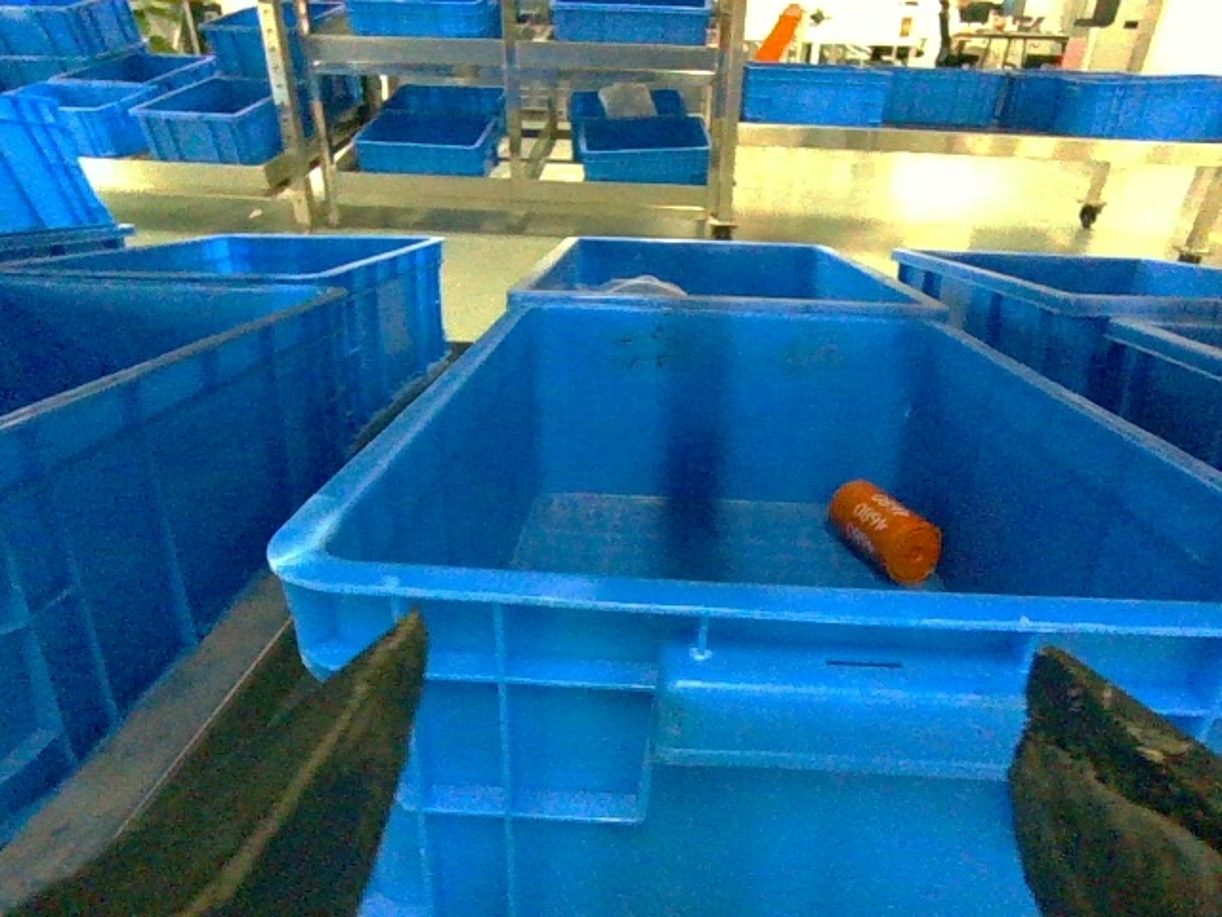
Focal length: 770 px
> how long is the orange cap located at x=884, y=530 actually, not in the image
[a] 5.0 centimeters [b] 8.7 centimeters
[b] 8.7 centimeters
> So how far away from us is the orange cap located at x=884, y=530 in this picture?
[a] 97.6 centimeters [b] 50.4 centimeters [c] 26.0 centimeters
[b] 50.4 centimeters
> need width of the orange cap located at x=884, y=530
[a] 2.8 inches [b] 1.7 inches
[b] 1.7 inches
